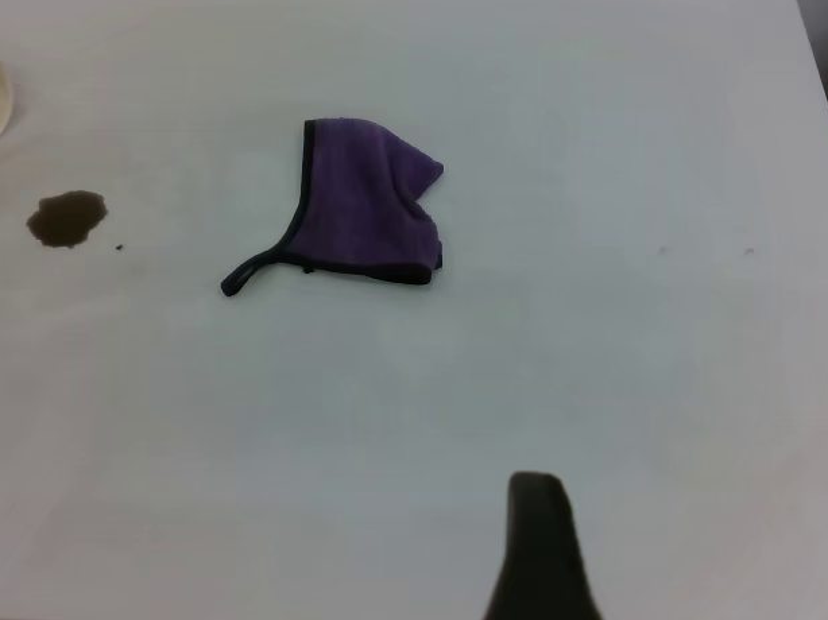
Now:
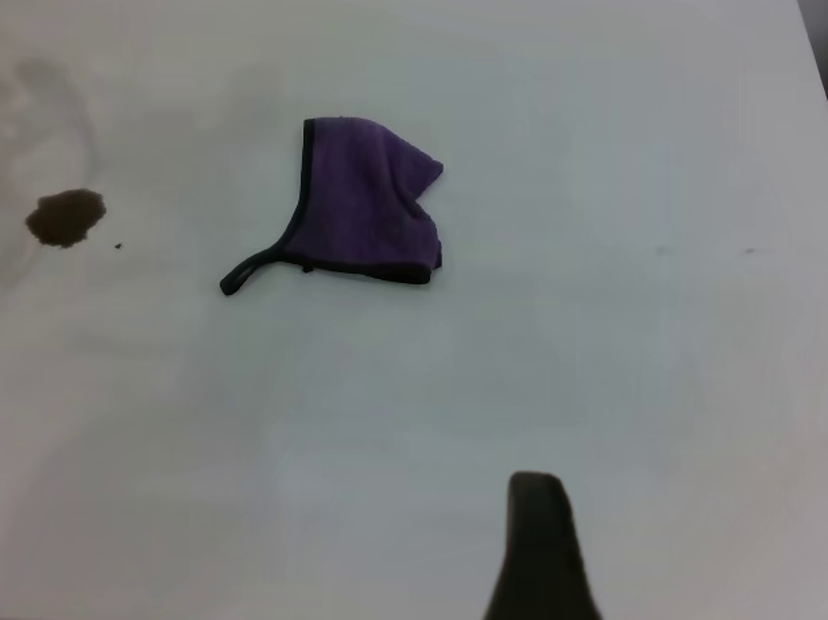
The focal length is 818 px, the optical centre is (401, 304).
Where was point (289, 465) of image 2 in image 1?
[290, 466]
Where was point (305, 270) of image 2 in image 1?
[306, 271]
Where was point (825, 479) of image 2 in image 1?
[825, 479]
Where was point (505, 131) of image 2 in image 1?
[505, 132]
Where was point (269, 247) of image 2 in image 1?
[269, 248]
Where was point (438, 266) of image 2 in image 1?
[439, 266]
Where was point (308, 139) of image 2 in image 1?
[308, 140]
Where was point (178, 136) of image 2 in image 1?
[179, 138]
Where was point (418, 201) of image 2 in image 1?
[419, 202]
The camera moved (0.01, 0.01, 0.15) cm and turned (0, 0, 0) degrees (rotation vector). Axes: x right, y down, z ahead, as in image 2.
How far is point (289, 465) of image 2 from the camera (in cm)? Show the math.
Match in image 1: (290, 466)
Lens distortion: small
Without the rotation = (290, 466) rotated by (0, 0, 0) degrees = (290, 466)
Disparity in x = 290 - 289 = 1 px, too small to triangulate
Estimated depth ≈ 48.8 cm
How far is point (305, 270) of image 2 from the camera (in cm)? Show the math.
Match in image 1: (306, 271)
Lens distortion: small
Without the rotation = (306, 271) rotated by (0, 0, 0) degrees = (306, 271)
Disparity in x = 306 - 305 = 1 px, too small to triangulate
Estimated depth ≈ 56.1 cm
